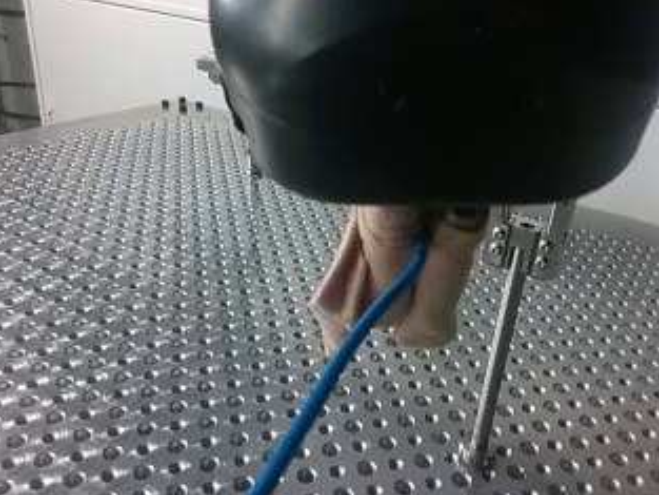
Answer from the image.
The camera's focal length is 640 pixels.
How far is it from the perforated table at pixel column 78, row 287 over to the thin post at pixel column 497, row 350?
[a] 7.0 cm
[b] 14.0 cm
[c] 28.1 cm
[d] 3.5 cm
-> c
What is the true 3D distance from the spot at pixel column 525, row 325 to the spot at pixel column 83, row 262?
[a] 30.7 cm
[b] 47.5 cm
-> a
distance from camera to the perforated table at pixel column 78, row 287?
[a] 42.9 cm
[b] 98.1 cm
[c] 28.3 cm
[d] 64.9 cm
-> a
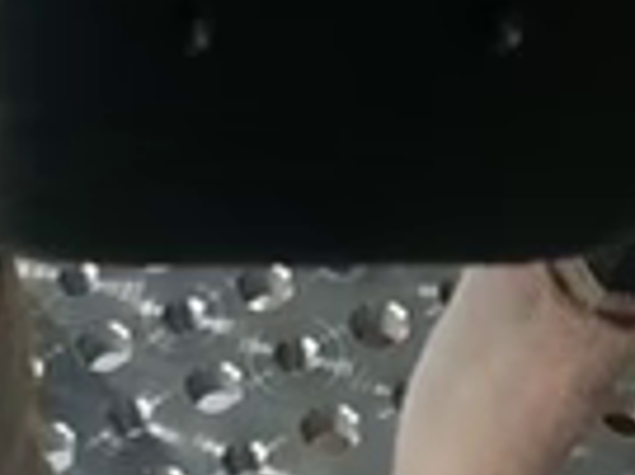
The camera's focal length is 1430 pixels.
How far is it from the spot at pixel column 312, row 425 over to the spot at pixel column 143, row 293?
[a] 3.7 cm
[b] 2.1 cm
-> a
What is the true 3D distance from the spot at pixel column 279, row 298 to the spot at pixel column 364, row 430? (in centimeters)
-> 2.8 cm
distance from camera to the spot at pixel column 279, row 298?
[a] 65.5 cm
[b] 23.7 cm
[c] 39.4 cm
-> b
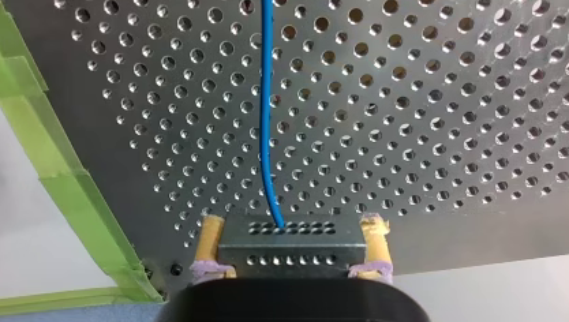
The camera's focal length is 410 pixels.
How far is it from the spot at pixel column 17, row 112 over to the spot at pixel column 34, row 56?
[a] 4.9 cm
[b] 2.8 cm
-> a
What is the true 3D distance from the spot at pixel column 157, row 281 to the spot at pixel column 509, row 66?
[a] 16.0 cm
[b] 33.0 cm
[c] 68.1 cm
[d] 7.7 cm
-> b
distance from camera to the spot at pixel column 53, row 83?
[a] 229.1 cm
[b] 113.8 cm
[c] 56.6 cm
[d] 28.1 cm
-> d
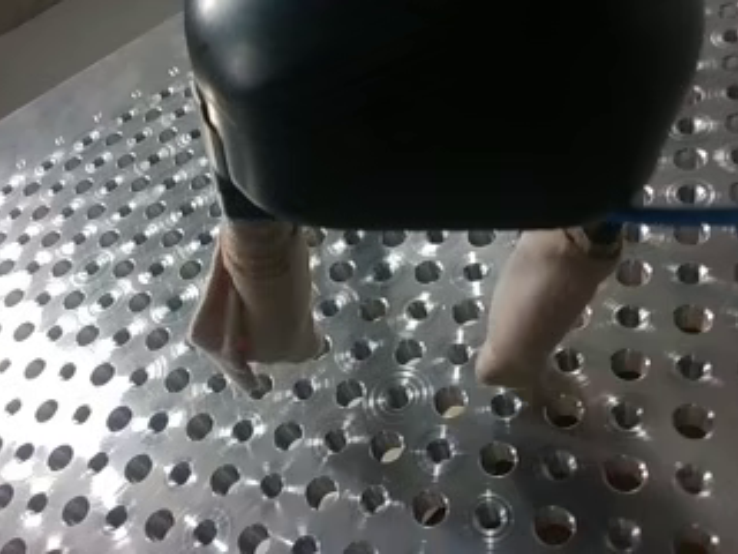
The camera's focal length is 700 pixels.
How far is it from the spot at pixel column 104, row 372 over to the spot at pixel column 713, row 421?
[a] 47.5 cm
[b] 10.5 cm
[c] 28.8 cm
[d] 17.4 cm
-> d
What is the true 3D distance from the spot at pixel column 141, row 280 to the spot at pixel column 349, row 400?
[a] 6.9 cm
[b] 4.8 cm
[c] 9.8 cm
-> c
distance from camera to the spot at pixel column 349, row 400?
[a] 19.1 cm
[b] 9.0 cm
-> a
